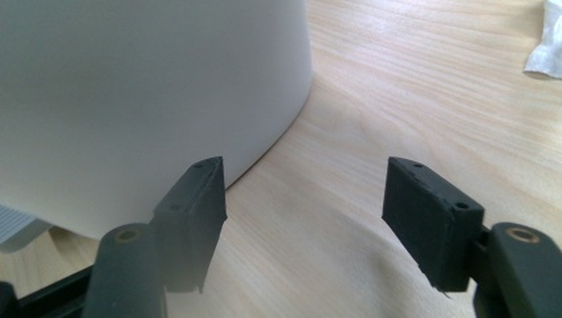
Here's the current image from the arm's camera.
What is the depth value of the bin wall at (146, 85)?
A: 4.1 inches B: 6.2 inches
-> A
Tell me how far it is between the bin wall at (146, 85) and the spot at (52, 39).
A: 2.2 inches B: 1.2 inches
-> B
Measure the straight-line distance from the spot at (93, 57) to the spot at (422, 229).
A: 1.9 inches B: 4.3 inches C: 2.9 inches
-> B
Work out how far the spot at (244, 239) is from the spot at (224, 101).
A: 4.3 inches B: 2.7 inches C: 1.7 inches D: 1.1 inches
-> B
